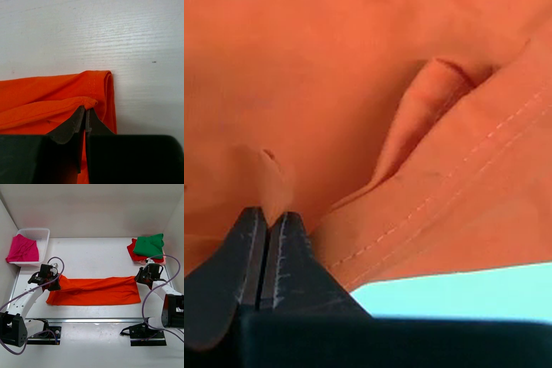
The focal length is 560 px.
As for the point at (491, 260) and the point at (366, 156), the farther away is the point at (491, 260).
As for the point at (289, 32) and the point at (494, 223), the farther away is the point at (494, 223).
As for the point at (201, 202) and the point at (507, 313), the farther away is the point at (507, 313).
